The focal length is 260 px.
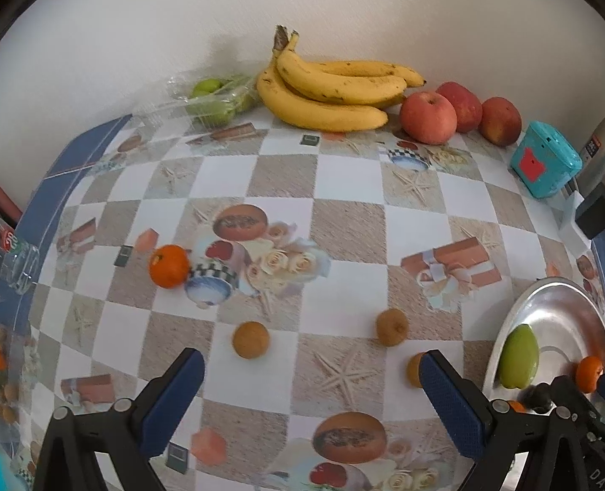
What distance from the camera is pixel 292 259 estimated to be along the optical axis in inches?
8.46

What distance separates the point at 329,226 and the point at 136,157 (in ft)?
1.000

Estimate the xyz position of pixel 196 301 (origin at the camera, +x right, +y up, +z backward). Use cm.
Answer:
(-9.0, -4.6, -20.2)

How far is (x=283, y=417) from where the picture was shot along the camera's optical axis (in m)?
0.153

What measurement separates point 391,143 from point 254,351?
10.70 inches

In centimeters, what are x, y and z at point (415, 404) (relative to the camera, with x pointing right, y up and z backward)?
(8.3, -11.4, -15.0)

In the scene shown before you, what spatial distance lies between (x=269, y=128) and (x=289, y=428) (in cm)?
32.7

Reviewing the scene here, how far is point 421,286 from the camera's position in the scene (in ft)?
0.641

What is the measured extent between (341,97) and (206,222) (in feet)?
0.673

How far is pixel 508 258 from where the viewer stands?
0.662 feet

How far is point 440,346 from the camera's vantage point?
170 mm

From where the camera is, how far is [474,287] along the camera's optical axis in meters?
0.191

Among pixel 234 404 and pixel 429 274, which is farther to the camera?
pixel 429 274

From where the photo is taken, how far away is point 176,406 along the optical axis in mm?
72

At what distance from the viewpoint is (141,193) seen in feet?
0.879

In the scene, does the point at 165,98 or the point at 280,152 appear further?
the point at 165,98
